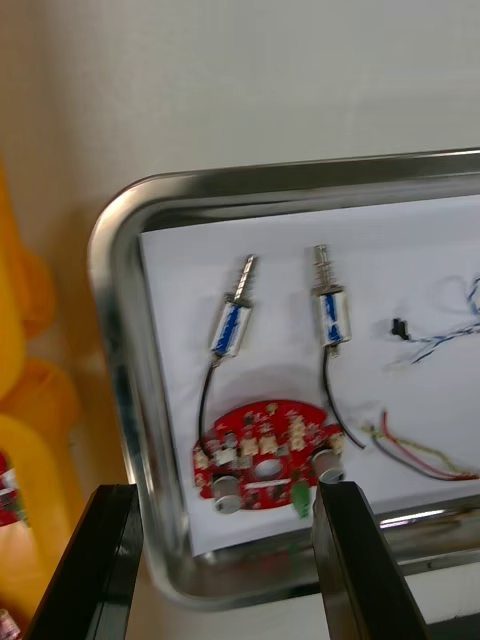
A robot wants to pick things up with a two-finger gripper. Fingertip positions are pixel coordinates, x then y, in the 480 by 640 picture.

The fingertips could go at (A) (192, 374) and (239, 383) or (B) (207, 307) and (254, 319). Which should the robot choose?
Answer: B

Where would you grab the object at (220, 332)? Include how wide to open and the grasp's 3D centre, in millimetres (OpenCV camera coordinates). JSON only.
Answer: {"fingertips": [[202, 293], [265, 313]], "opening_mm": 36, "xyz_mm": [2, -3, 210]}

